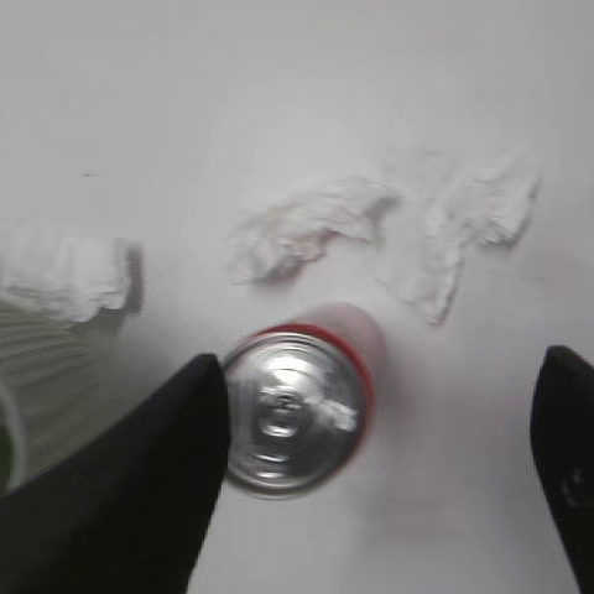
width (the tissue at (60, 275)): 0.046 m
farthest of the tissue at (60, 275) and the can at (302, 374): the tissue
